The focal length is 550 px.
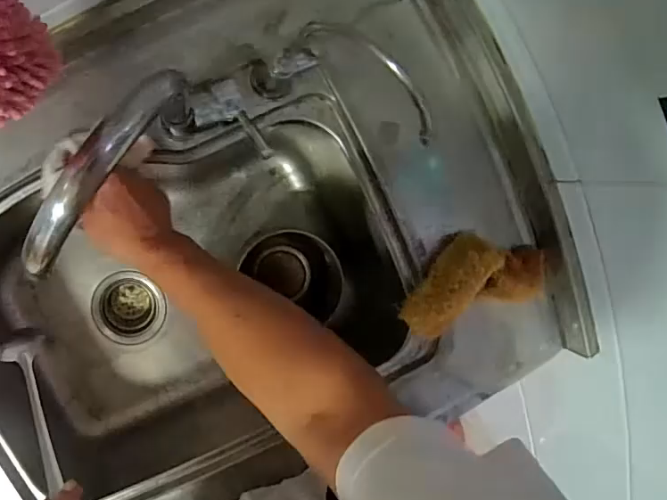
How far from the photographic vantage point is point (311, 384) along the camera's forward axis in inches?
14.37

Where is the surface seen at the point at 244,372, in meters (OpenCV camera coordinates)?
(-0.065, 0.091, 0.401)

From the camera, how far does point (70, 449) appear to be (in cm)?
71.6

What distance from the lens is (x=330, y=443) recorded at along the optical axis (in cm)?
34.9

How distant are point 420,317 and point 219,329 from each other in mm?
287

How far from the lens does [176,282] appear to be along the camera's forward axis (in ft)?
1.401

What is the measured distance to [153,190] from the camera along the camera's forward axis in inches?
20.43

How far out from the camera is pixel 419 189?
2.075 feet

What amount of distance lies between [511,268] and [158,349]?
506 millimetres

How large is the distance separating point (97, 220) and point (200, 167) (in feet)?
0.990

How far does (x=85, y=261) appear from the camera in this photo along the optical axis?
2.391 ft

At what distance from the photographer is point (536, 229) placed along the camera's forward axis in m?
0.687

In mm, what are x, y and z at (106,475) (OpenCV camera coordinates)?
(-335, 344, 732)

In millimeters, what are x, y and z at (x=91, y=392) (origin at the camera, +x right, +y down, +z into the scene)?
(-352, 210, 730)

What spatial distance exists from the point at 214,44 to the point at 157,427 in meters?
0.549

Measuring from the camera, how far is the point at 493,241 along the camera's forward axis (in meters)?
0.665
